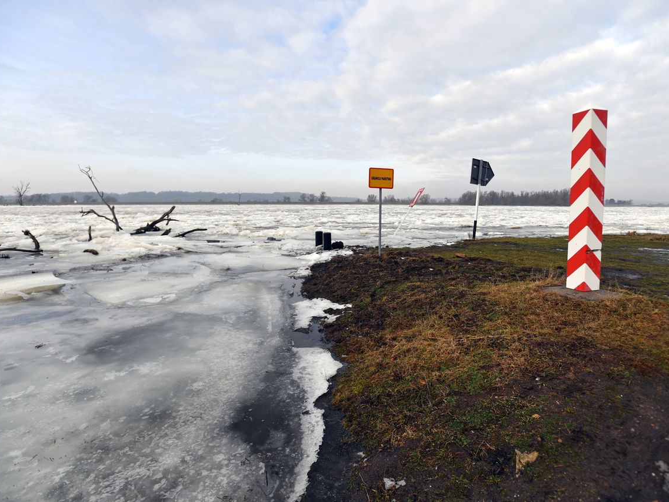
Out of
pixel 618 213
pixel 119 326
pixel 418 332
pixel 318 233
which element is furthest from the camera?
pixel 618 213

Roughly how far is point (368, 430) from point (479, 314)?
8.08 ft

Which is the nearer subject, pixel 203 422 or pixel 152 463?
pixel 152 463

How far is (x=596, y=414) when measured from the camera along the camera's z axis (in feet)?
7.80

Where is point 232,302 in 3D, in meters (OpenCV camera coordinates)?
(-2.09, 1.06, 7.53)

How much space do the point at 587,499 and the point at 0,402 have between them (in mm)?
5110

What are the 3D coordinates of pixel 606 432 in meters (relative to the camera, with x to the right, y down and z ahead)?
(1.72, 1.15, 2.21)

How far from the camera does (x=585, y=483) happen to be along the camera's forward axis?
1.95m

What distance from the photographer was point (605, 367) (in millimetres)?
2840

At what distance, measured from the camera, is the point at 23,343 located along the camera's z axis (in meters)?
5.44

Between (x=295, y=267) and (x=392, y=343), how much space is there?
7.05 m

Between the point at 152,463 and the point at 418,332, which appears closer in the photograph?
the point at 152,463

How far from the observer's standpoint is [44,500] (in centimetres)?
259

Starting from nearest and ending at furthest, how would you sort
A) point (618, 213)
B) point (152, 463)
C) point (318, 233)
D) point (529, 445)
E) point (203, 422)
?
point (529, 445) < point (152, 463) < point (203, 422) < point (318, 233) < point (618, 213)

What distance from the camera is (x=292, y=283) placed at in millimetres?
9127

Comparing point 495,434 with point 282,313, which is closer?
point 495,434

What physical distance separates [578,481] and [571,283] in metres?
3.22

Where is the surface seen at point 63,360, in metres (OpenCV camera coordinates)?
(-3.48, 1.41, 4.83)

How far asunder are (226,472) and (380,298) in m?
4.26

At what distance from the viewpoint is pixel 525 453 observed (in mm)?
2259

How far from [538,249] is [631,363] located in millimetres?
9226

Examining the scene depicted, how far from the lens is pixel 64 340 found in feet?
18.1

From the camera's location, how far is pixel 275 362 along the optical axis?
183 inches
